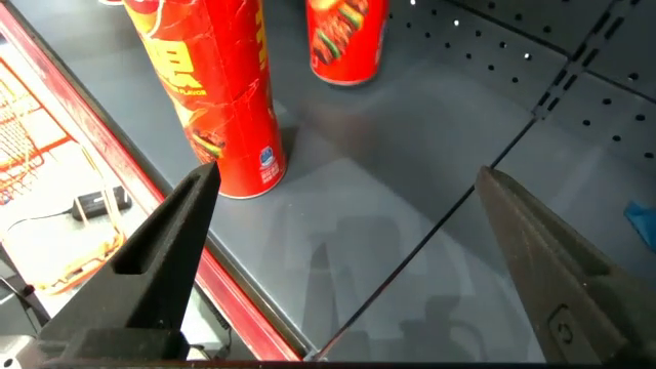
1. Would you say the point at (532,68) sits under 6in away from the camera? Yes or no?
No.
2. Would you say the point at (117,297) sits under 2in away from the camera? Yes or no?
No.
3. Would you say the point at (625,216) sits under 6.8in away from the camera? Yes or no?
No.
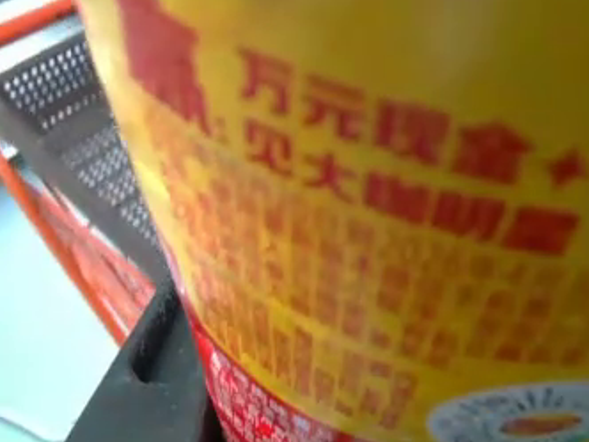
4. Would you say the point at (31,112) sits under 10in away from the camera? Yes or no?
No.
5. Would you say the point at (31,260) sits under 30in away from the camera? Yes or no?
No.
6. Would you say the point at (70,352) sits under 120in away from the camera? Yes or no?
Yes.
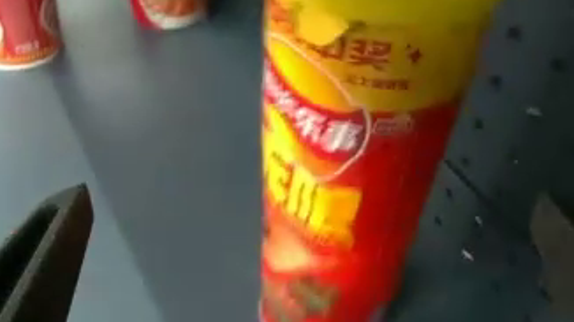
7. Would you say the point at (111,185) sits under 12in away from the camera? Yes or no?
No.
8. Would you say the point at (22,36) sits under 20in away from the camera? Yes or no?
Yes.
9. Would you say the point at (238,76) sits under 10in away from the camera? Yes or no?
No.
